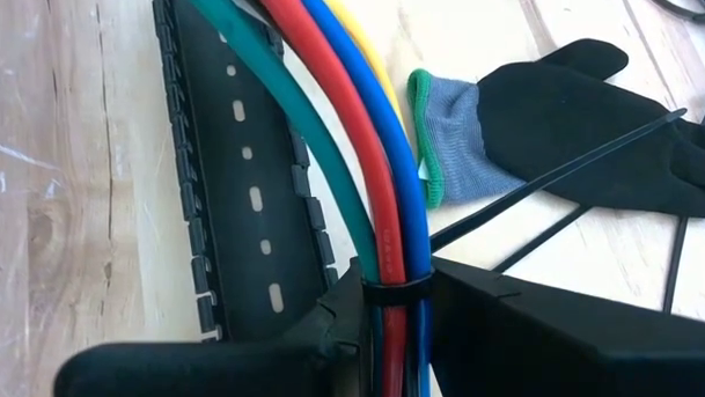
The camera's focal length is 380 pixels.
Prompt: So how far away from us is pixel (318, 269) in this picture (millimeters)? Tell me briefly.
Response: 174 millimeters, roughly.

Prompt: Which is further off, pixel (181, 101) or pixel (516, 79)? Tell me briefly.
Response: I'd go with pixel (516, 79).

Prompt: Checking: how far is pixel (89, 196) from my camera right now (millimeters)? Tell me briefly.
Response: Estimated at 178 millimeters.

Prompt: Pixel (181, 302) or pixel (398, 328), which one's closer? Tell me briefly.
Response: I'd say pixel (398, 328).

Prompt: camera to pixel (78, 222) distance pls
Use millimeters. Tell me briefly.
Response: Depth: 174 millimeters.

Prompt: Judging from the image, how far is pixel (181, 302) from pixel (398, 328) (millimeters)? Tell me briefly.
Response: They're about 127 millimeters apart.

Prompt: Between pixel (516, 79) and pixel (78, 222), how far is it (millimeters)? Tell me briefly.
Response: 242 millimeters or so.

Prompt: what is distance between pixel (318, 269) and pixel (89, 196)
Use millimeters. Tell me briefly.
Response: The distance is about 115 millimeters.

